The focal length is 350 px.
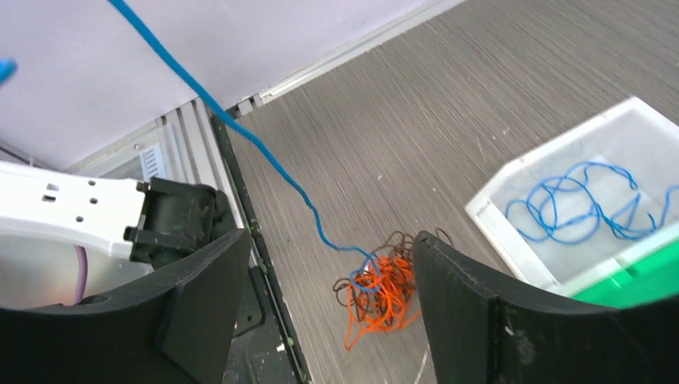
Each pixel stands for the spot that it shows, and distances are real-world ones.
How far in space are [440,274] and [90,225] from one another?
0.966ft

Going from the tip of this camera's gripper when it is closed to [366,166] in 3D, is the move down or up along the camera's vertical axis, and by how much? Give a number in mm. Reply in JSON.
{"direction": "up", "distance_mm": 58}

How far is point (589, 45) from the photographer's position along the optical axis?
456 millimetres

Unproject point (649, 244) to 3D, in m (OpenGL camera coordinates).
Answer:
(0.244, -0.037, -0.266)

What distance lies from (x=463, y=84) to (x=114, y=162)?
56.9cm

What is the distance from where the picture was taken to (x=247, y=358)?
1.241ft

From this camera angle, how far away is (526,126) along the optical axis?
42.4 centimetres

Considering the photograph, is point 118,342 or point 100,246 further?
point 100,246

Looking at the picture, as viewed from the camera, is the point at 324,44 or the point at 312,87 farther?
the point at 324,44

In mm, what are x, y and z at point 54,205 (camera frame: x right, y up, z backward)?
(-228, -7, -278)

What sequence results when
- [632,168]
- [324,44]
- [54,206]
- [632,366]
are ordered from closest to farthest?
1. [632,366]
2. [54,206]
3. [632,168]
4. [324,44]

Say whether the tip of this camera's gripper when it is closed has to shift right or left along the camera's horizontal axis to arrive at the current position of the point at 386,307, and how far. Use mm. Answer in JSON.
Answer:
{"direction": "right", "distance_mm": 57}

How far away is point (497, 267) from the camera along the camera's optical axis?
14.16 inches

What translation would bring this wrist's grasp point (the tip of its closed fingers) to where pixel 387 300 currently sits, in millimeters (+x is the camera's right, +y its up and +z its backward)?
(59, -93, -219)

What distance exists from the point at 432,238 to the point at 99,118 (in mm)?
619

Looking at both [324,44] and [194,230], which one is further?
[324,44]

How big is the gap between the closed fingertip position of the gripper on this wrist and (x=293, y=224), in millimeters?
299

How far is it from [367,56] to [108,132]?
453mm

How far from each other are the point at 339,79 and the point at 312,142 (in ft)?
0.397

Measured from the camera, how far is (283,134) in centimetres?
51.8

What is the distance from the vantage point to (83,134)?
1.867 ft

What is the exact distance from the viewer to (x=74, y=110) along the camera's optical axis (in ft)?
1.751

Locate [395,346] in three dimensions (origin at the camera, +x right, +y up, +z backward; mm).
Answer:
(61, -152, -350)

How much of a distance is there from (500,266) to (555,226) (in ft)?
0.236

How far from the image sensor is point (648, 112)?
314 millimetres

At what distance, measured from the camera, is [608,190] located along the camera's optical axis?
36.2 cm

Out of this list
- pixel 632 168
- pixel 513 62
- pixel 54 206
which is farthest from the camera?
pixel 513 62
